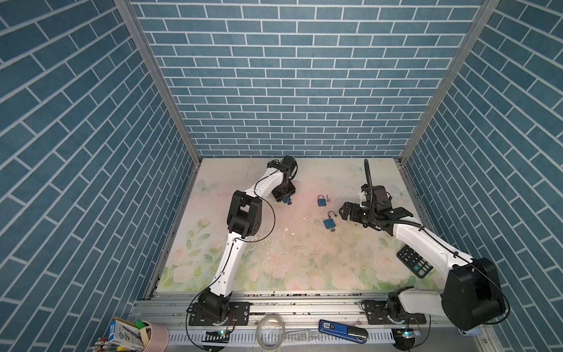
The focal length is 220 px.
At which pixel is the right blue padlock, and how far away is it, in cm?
(329, 223), 97.3 cm
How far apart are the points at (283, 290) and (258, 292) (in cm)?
9.5
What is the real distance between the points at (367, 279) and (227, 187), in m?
0.763
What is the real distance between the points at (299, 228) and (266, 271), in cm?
23.0
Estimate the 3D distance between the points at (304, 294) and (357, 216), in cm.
36.1
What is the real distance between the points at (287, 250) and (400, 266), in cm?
46.0
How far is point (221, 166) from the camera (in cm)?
121.6
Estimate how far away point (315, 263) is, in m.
0.868
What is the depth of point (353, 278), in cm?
83.5
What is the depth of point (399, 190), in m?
1.109
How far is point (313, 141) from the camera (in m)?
1.167
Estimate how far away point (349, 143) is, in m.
1.175
